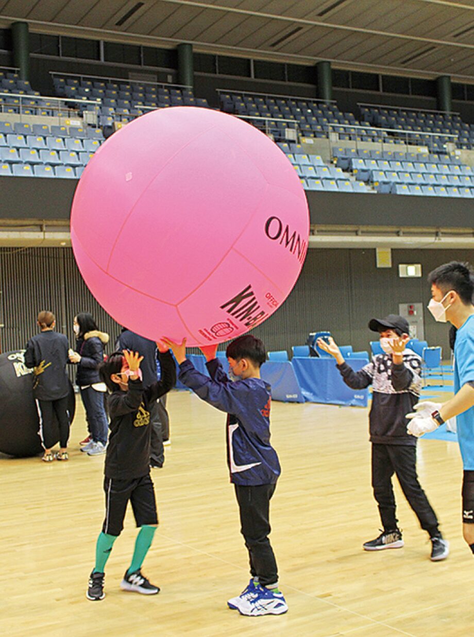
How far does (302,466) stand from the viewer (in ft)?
23.3

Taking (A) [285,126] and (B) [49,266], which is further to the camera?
(A) [285,126]

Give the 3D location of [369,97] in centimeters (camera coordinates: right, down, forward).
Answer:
(417, -697, 2280)

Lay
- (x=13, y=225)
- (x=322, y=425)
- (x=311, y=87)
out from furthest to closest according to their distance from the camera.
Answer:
(x=311, y=87) > (x=13, y=225) > (x=322, y=425)

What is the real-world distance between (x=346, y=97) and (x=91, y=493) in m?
18.9

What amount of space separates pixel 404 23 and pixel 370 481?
15.8 metres

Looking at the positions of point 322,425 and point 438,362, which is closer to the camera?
point 322,425

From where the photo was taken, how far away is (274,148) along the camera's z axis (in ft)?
9.53

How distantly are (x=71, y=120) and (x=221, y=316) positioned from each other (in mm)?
13351

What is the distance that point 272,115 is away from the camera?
1922cm

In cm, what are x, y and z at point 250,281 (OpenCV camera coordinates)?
(5, -13, 261)

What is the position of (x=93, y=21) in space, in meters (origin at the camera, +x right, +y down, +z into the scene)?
(-3.52, -7.27, 17.72)

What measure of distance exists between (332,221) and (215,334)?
1224cm

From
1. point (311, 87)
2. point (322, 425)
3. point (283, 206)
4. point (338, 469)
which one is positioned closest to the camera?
point (283, 206)

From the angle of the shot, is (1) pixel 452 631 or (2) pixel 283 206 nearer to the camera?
(2) pixel 283 206

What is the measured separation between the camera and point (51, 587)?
3.93 meters

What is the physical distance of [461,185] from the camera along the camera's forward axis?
17438 mm

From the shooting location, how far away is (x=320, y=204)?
1451 cm

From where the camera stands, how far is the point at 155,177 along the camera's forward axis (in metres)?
2.50

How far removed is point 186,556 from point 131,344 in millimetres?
2304

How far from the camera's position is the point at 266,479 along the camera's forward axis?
3.41m

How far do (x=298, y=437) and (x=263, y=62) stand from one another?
610 inches

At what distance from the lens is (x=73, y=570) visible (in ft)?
13.8
